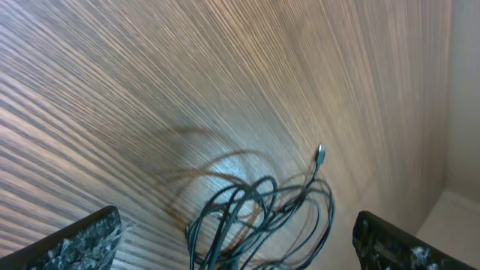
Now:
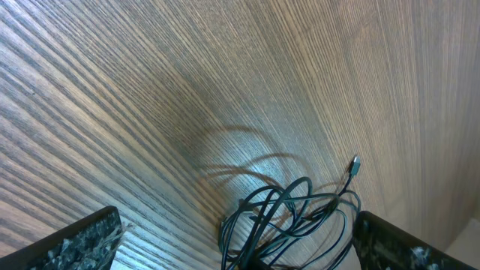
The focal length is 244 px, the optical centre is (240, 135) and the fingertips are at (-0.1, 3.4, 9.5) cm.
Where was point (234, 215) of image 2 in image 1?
[199, 217]
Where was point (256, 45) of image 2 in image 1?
[197, 46]
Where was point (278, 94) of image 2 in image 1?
[229, 92]
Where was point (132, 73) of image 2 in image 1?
[65, 87]
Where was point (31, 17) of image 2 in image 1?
out of view
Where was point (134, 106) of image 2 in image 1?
[72, 121]
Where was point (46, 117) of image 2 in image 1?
out of view
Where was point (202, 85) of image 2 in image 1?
[144, 91]
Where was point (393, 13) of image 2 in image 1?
[335, 2]
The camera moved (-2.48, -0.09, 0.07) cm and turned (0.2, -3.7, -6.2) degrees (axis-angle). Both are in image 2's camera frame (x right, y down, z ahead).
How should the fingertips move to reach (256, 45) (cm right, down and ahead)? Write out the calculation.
Same point in image 1: (197, 46)
Lens distortion: small
Corrected for the turn = (197, 46) rotated by (-0.2, 3.7, 6.2) degrees = (223, 44)
Disparity in x = 223 − 256 = -33 px
Pixels from centre = 223 − 240 = -17 px
Depth = (focal length × move right − pixels from centre × move ahead) ÷ disparity = (244 × (-2.48) − (-17) × 0.07) ÷ (-33) = (-605.12 − (-1.19)) ÷ (-33) = -603.93 ÷ (-33) = 18.3 cm
Right of the camera = (x − centre x) × depth ÷ focal length = (256 − 240) × 18.3 ÷ 244 = 1.2 cm
Down from the camera = (y − centre y) × depth ÷ focal length = (45 − 135) × 18.3 ÷ 244 = -6.8 cm
From the fingertips = (right, down, depth) − fingertips = (1.2, -6.8, 18.3) − (-0.1, 3.4, 9.5) = (1.3, -10.2, 8.8) cm
Would closing now pinch that exact spot? no
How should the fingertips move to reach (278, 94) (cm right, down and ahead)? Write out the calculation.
Same point in image 1: (229, 92)
Lens distortion: small
Corrected for the turn = (229, 92) rotated by (-0.2, 3.7, 6.2) degrees = (249, 93)
Disparity in x = 249 − 278 = -29 px
Pixels from centre = 249 − 240 = 9 px
Depth = (focal length × move right − pixels from centre × move ahead) ÷ disparity = (244 × (-2.48) − 9 × 0.07) ÷ (-29) = (-605.12 − 0.63) ÷ (-29) = -605.75 ÷ (-29) = 20.9 cm
Right of the camera = (x − centre x) × depth ÷ focal length = (278 − 240) × 20.9 ÷ 244 = 3.3 cm
Down from the camera = (y − centre y) × depth ÷ focal length = (94 − 135) × 20.9 ÷ 244 = -3.5 cm
From the fingertips = (right, down, depth) − fingertips = (3.3, -3.5, 20.9) − (-0.1, 3.4, 9.5) = (3.4, -6.9, 11.4) cm
Would closing now pinch that exact spot? no
